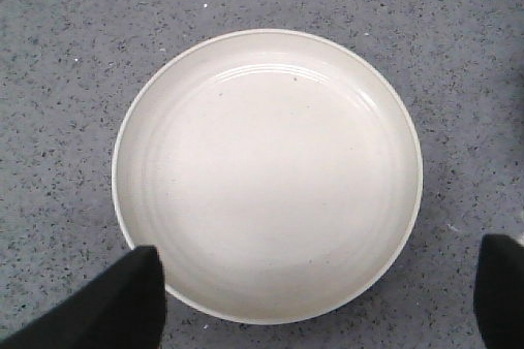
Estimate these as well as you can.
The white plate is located 9 in from the end effector's fingertips.
